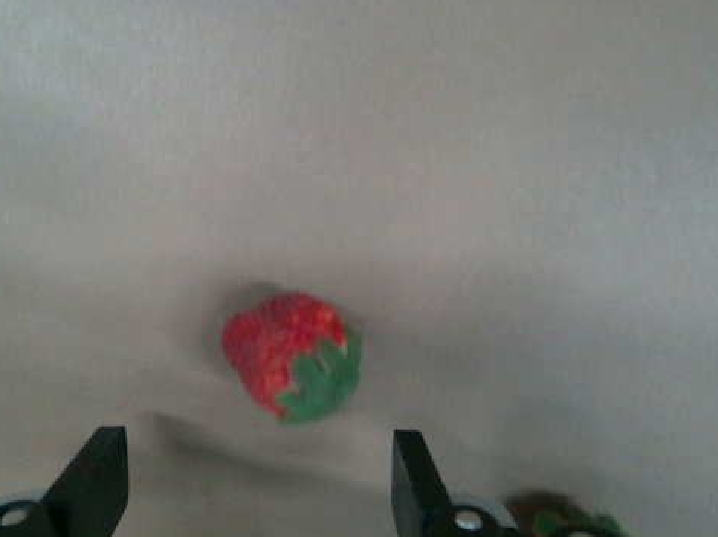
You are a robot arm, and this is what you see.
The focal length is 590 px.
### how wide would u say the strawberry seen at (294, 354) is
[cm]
roughly 2.9 cm

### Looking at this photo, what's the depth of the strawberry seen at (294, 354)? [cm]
roughly 14.6 cm

